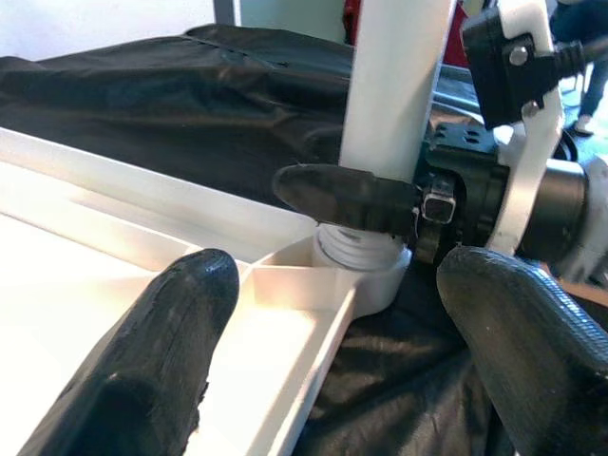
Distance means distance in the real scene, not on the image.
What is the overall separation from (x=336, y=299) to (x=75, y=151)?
195 millimetres

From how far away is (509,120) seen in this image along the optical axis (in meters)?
0.144

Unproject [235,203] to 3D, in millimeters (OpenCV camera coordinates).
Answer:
(-42, -15, 219)

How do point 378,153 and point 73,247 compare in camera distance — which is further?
point 73,247

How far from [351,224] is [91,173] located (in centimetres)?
18.2

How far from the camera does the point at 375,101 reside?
0.536 feet

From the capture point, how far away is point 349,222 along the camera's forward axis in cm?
17.0

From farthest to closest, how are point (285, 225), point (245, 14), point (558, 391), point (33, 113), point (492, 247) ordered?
point (245, 14)
point (33, 113)
point (285, 225)
point (492, 247)
point (558, 391)

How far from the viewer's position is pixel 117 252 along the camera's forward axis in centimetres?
21.5

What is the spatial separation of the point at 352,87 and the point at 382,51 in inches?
0.81

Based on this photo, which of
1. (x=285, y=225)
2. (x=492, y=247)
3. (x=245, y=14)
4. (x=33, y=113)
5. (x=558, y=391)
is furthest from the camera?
(x=245, y=14)

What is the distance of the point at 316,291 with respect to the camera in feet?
0.609

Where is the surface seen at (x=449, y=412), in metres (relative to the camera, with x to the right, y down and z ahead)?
(0.060, 0.078, 0.168)

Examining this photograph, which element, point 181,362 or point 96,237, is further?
point 96,237

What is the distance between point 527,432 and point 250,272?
0.127m

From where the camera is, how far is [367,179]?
0.167 meters

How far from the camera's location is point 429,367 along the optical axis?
0.180 m

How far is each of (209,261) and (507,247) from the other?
0.123 metres

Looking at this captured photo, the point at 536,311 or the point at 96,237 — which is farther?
the point at 96,237

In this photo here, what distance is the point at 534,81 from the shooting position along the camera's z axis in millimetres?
134

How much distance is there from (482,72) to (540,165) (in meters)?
0.040

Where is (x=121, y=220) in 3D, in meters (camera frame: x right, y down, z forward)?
(-0.100, -0.005, 0.206)

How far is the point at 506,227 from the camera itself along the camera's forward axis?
154 mm
